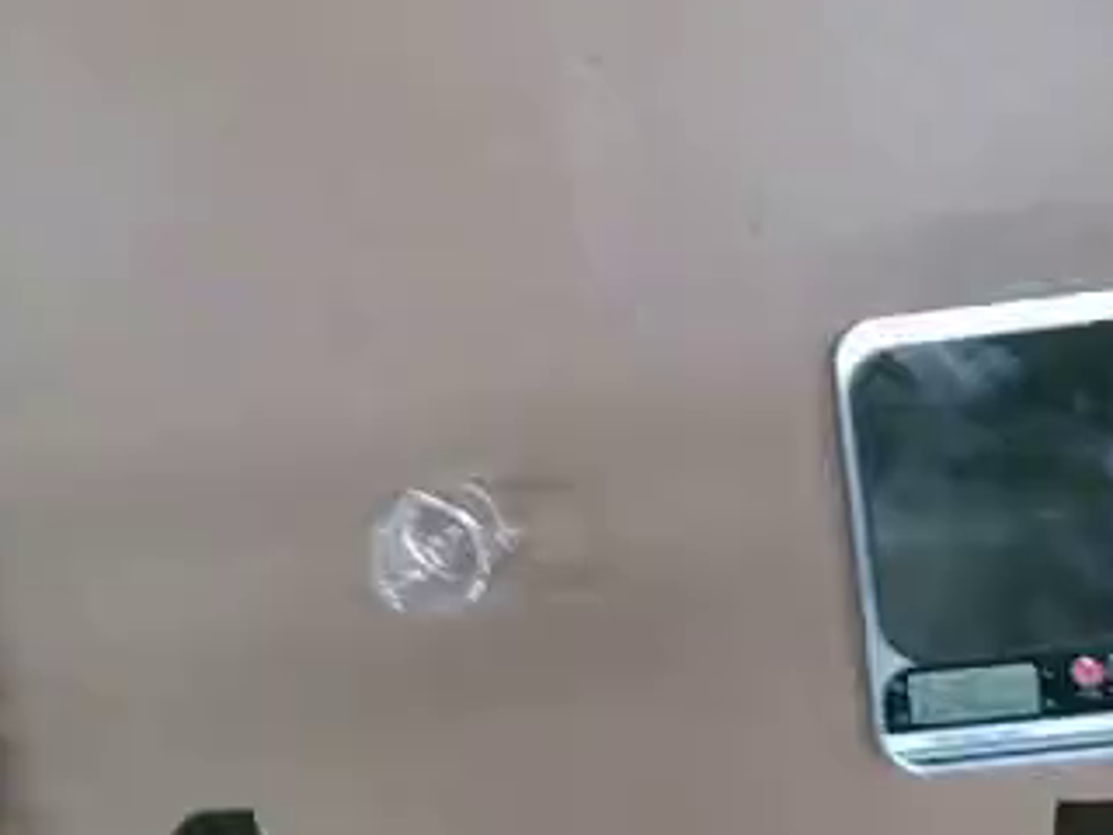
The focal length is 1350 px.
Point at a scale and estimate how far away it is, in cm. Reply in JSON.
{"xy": [1013, 436], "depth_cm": 57.6}
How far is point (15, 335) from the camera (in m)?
0.608
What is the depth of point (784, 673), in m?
0.615
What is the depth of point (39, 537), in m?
0.617
